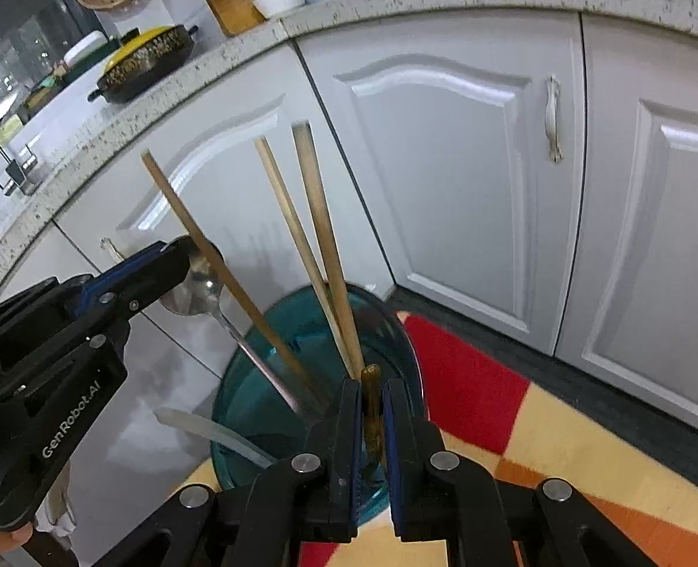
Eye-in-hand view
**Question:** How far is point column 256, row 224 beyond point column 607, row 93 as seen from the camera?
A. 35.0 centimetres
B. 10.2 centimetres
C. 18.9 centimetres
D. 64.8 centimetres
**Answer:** A

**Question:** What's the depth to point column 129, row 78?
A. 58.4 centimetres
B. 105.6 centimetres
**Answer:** A

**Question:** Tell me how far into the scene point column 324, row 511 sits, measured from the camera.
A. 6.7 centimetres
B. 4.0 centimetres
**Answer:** A

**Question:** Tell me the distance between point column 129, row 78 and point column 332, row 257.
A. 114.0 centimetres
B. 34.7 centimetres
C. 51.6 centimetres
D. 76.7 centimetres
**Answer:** D

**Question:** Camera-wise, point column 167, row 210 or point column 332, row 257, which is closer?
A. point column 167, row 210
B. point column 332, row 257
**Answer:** B

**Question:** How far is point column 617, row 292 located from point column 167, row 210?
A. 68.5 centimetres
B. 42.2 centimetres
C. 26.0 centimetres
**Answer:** A

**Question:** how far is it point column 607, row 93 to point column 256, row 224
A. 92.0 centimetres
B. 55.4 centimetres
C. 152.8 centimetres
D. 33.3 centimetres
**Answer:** B

